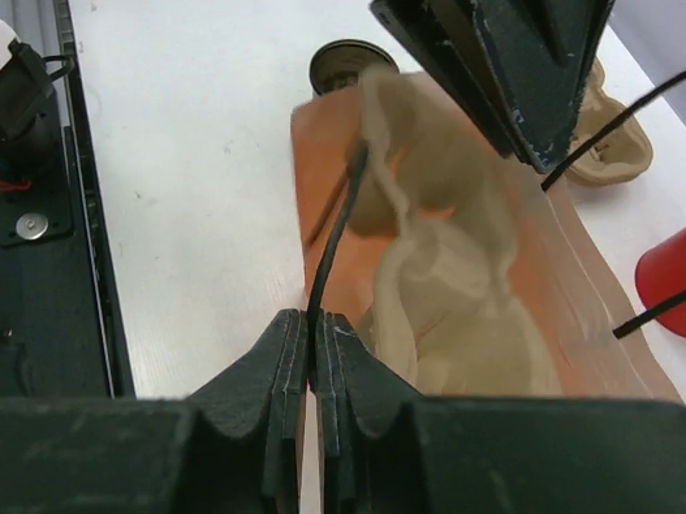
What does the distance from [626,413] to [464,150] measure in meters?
0.225

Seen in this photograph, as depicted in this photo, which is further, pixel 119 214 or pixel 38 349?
pixel 119 214

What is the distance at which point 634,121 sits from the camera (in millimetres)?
570

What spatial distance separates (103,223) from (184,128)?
0.140 meters

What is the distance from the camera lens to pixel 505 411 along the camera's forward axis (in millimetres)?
33

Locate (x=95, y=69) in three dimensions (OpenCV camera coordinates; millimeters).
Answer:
(-289, -219, 573)

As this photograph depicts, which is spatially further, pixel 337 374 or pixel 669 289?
pixel 669 289

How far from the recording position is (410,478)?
3.6cm

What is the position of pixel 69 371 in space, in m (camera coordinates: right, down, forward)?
(-0.237, 0.099, 0.432)

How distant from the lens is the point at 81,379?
431 millimetres

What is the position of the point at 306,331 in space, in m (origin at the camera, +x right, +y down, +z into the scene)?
(-0.009, 0.019, 0.132)

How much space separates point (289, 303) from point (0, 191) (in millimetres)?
306

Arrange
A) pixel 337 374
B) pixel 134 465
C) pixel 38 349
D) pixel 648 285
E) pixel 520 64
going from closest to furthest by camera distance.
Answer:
1. pixel 134 465
2. pixel 337 374
3. pixel 520 64
4. pixel 38 349
5. pixel 648 285

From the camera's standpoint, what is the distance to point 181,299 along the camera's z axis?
1.553 feet

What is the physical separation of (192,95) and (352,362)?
0.545m

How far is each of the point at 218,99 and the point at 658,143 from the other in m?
0.535

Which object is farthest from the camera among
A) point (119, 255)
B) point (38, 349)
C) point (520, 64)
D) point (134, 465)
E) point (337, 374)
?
point (119, 255)

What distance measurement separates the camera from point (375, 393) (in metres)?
0.086

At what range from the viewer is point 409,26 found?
0.580 ft

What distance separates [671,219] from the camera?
593mm

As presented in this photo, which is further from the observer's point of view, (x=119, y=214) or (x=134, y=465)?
(x=119, y=214)

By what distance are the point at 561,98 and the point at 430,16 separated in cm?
5.2

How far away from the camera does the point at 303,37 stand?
637mm
